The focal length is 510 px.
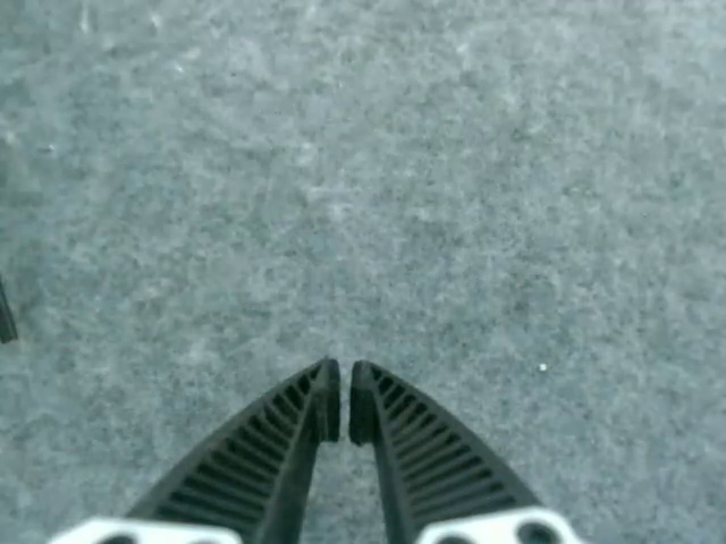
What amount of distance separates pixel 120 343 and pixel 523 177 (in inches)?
4.58

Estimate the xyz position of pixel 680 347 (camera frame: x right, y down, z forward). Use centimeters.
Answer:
(8.3, 2.1, 14.1)

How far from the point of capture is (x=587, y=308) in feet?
0.461

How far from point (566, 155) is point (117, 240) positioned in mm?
125

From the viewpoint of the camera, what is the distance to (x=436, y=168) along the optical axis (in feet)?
0.468

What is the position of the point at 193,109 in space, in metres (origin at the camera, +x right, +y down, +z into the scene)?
(-0.050, -0.044, 0.139)

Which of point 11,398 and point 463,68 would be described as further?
point 463,68

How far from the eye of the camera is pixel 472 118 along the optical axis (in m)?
0.146

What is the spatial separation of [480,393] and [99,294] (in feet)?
0.335

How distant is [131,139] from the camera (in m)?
0.137

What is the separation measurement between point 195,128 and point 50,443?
88 millimetres

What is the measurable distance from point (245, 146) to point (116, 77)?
40 millimetres

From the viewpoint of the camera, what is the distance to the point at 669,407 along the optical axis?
0.139m

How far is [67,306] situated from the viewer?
131 mm

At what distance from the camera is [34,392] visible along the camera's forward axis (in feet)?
0.418

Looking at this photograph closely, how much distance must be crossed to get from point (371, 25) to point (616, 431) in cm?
13.1

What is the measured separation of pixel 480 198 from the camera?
0.142 metres

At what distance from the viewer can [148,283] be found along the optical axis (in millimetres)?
133

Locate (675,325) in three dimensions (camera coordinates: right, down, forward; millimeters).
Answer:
(82, 15, 142)
